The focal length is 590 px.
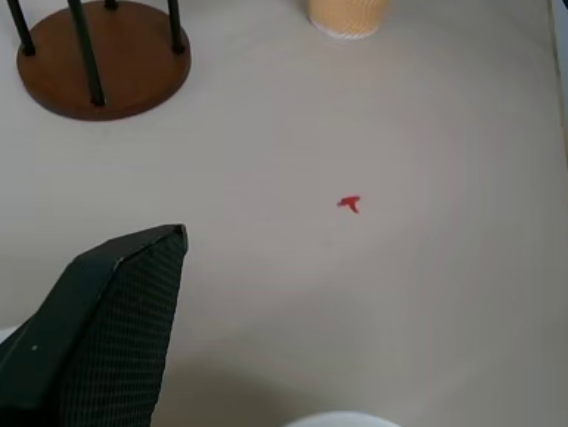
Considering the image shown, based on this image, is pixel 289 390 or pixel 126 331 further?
pixel 289 390

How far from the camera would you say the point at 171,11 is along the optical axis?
0.36 meters

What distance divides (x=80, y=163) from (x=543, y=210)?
0.26m

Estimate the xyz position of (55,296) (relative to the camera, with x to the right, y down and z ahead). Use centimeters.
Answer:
(-2.8, 1.0, 7.3)

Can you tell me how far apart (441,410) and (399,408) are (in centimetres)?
1.9

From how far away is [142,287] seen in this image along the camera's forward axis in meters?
0.08

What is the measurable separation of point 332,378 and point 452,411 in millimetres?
56

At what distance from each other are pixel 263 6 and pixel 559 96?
0.21m

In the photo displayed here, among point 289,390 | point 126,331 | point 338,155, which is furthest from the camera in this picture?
point 338,155

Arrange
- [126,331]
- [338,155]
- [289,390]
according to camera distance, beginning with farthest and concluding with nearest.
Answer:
[338,155] → [289,390] → [126,331]

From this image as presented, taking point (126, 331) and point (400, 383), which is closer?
point (126, 331)

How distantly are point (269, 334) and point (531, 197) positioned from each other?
0.559 ft

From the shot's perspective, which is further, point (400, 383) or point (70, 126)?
point (70, 126)

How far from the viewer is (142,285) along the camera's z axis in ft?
0.28

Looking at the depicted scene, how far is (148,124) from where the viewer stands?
0.35 m

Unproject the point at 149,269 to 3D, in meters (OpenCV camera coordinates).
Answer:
(-0.020, 0.008, 0.088)

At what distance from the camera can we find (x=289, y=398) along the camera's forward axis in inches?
10.28

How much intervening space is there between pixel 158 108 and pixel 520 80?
237 millimetres

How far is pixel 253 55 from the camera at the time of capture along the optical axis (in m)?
0.38

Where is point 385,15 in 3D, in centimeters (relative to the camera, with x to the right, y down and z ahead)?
(7.3, -14.2, 41.1)

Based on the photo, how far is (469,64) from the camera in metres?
0.39

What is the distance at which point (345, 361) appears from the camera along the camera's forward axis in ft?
0.89

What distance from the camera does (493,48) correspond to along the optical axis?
0.40 metres
